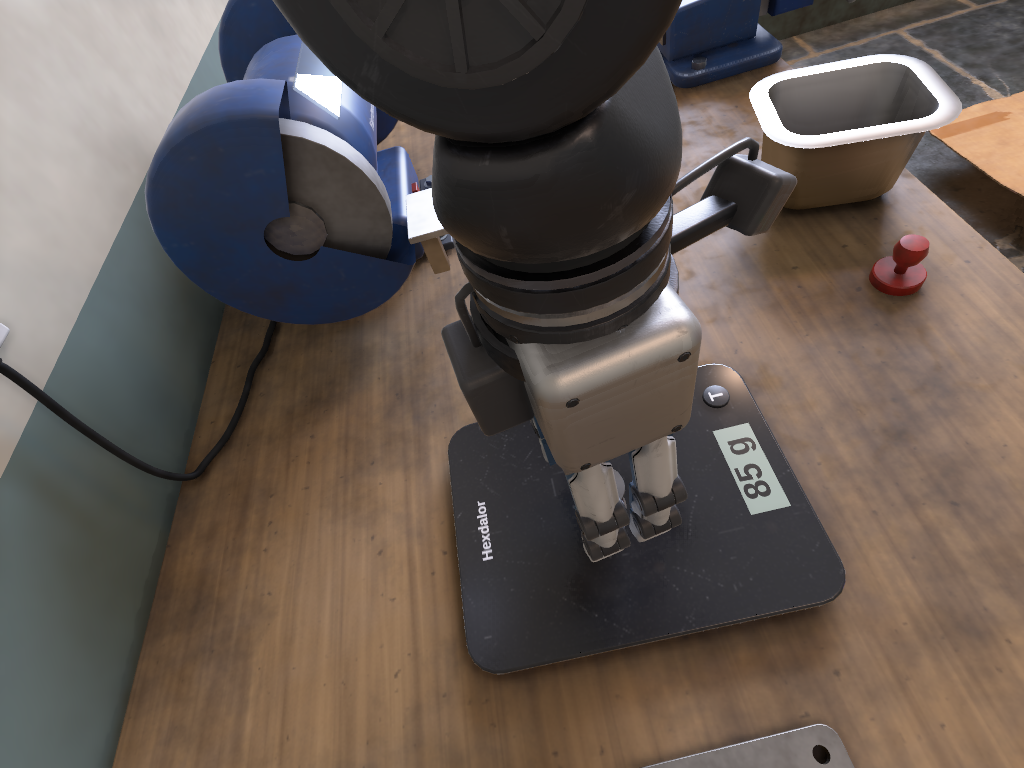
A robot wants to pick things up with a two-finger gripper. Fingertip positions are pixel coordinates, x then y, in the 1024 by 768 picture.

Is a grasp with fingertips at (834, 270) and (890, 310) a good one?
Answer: No

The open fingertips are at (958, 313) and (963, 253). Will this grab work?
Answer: No

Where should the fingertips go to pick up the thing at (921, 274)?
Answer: [[867, 264], [932, 281]]

